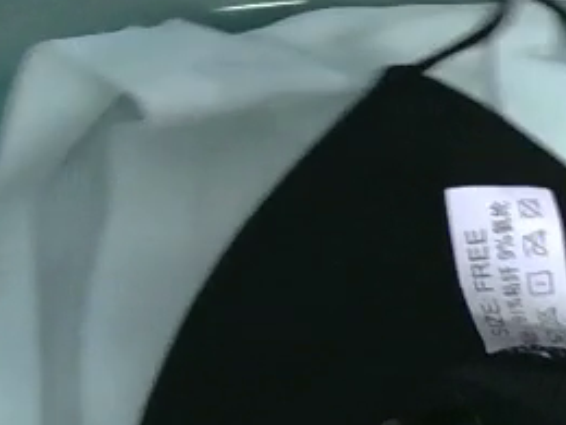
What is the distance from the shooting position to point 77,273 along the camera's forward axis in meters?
0.202

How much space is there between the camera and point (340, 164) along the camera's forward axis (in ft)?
0.649

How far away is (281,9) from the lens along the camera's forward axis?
0.705 feet

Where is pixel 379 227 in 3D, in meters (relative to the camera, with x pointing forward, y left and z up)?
(0.188, -0.020, -0.003)

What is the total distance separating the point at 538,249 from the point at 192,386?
75 millimetres

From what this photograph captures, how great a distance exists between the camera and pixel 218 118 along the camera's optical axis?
208mm

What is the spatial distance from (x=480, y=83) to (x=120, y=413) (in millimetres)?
109

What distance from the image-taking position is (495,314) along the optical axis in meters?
0.161

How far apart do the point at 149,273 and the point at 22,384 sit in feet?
0.107

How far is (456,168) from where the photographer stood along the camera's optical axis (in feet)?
0.619

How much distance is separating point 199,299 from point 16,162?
44mm

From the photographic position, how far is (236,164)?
20.9 cm

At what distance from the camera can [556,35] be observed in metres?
0.227

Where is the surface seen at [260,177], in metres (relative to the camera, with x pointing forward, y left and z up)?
(0.210, 0.004, 0.007)

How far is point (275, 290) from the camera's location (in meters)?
0.191

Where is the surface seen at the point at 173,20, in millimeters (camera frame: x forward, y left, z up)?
(207, 21, 40)
